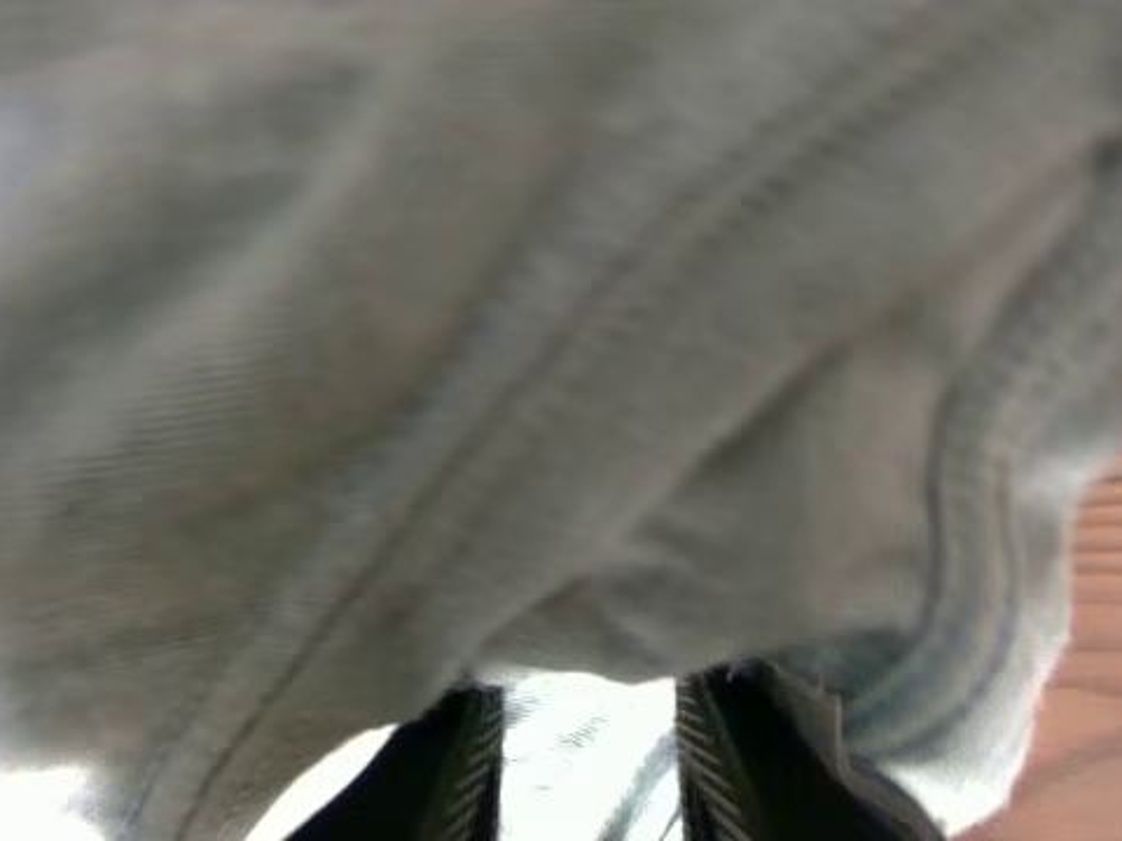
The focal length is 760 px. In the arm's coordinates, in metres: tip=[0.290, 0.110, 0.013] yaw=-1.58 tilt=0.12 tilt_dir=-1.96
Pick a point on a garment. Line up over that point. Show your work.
Garment: at (489, 339)
Spot straight below the gripper: (570, 595)
Gap right in the image ≈ -0.010 m
Gap up in the image ≈ 0.038 m
Image right, in the arm's axes = (cos(yaw), sin(yaw)) = (cos(-1.58), sin(-1.58)) = (-0.009, -1.000)
Image up, in the arm's axes = (-sin(yaw), cos(yaw)) = (1.000, -0.009)
Move = gap right · image right + gap up · image up = -0.010 · (-0.009, -1.000) + 0.038 · (1.000, -0.009) = (0.038, 0.010) m
New position = tip + move = (0.290, 0.110) + (0.038, 0.010) = (0.328, 0.120) m
Distance to move = √(0.038² + 0.010²) = 0.039 m
Lined up already (within 0.02 m)? 0.039 ≥ 0.02, so no
